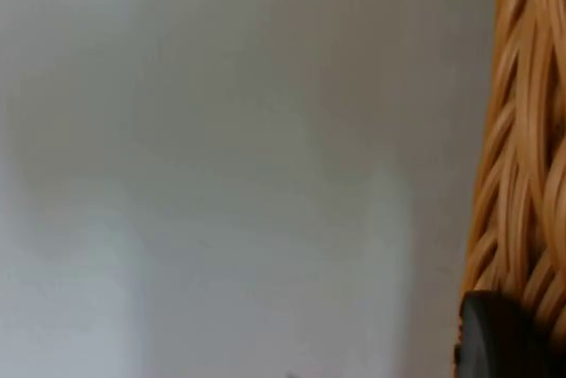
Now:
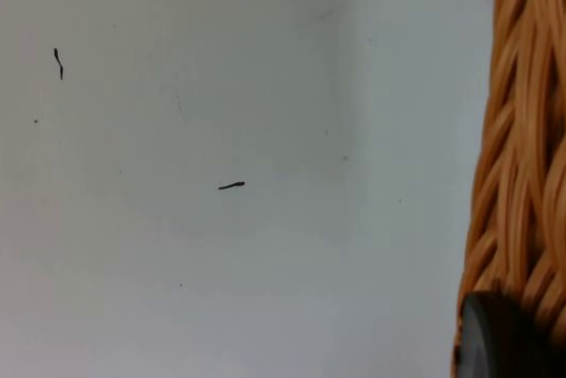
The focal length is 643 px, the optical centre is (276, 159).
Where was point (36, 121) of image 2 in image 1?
out of view
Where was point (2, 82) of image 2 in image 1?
out of view
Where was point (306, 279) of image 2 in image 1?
out of view
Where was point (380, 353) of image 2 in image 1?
out of view
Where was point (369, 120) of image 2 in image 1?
out of view
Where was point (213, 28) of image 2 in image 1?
hidden
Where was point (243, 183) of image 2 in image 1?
out of view
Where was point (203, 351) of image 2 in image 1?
out of view
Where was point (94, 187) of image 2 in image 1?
out of view
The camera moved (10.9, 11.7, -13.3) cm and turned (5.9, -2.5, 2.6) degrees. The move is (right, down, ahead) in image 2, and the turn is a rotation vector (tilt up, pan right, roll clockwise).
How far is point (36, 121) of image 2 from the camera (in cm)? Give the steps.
Match in image 1: out of view, so can't triangulate
Estimated depth ≈ 28.8 cm
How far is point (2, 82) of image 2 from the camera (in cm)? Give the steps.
Match in image 1: out of view, so can't triangulate
Estimated depth ≈ 27.9 cm
